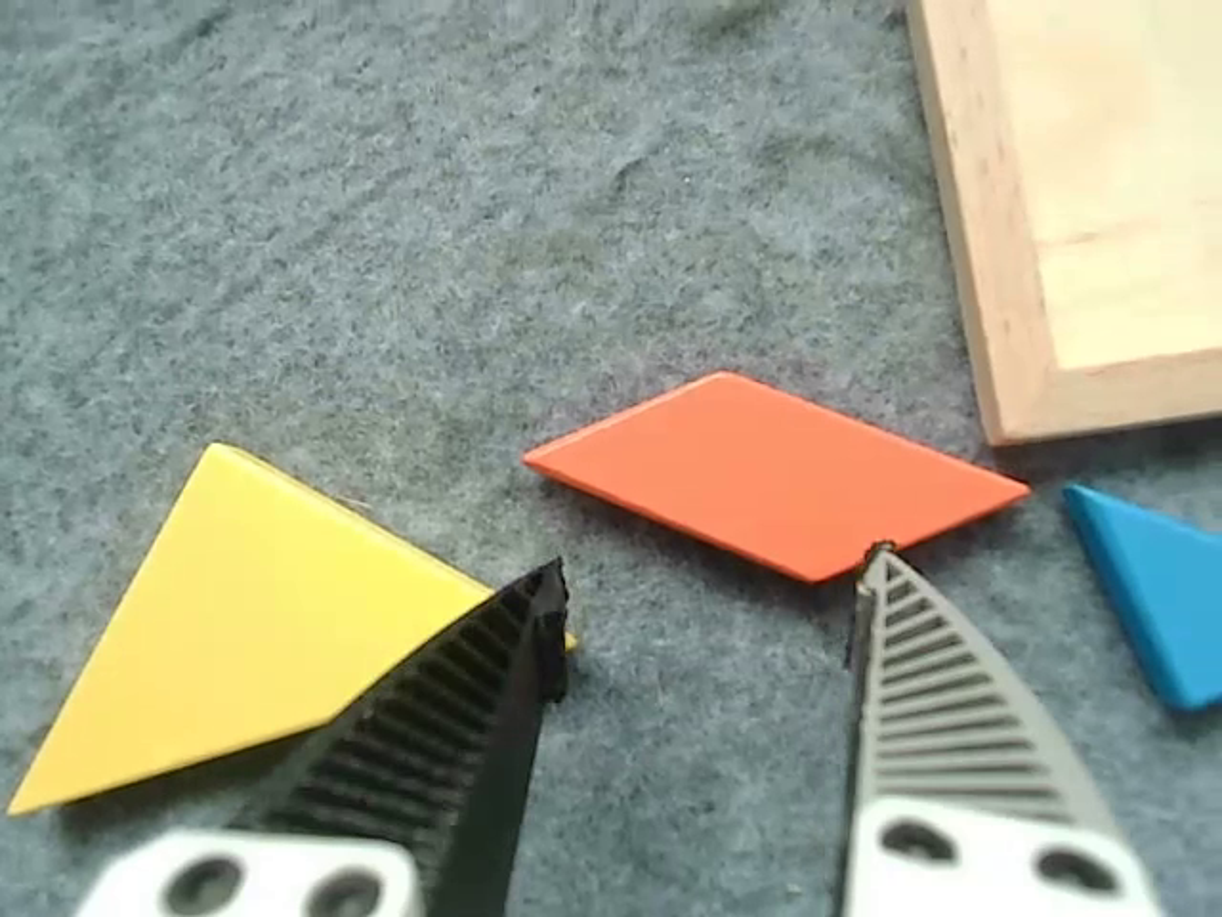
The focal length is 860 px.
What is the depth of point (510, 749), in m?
0.101
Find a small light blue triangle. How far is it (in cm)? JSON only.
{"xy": [1154, 581], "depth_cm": 11.9}
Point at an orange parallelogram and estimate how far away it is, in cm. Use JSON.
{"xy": [776, 469], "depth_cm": 12.8}
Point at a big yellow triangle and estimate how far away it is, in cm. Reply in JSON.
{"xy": [247, 633], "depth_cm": 13.3}
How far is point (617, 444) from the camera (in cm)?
13.1
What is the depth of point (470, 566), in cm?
14.0
